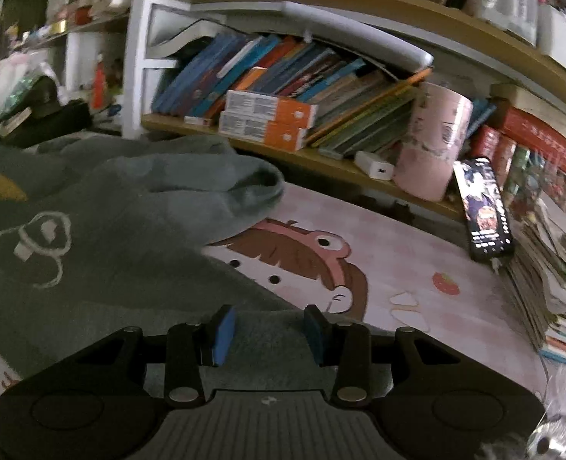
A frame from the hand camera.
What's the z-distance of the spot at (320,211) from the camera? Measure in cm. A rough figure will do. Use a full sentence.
Along the camera's viewing axis, the spot at (320,211) is 36 cm out.
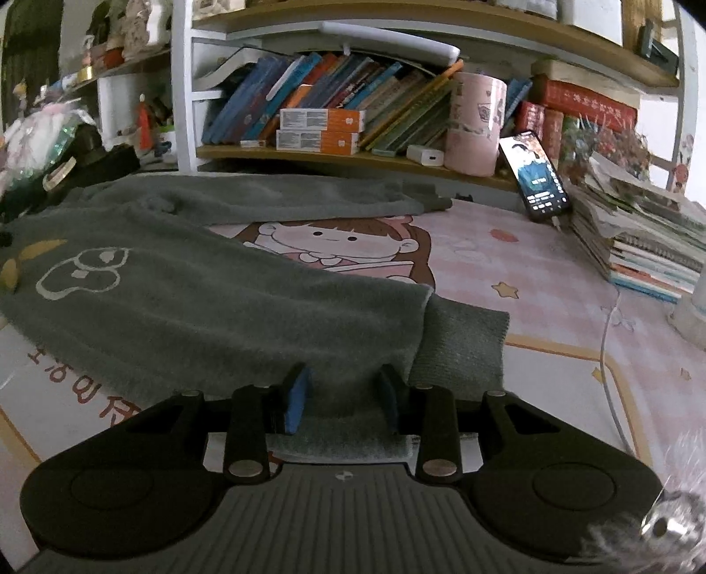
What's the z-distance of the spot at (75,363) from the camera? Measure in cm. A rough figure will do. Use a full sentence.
Along the camera's viewing axis, the spot at (75,363) is 15 cm out.
